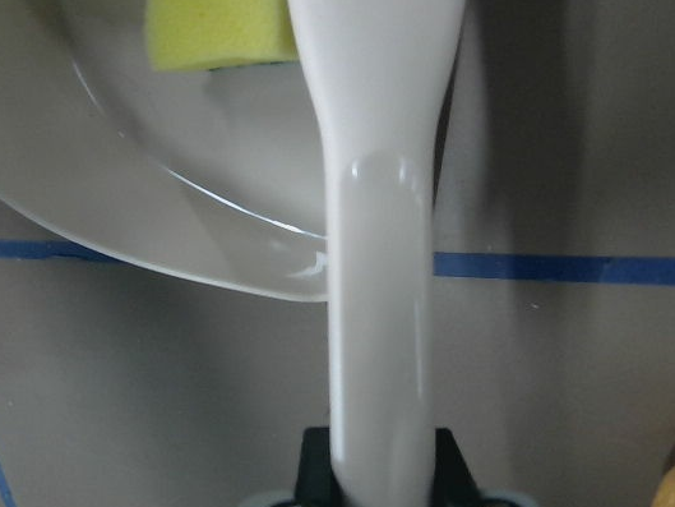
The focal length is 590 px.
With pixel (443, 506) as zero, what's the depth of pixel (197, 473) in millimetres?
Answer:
183
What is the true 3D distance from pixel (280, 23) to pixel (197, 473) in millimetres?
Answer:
242
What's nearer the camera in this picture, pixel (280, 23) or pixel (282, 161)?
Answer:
pixel (280, 23)
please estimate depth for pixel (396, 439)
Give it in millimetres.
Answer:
129
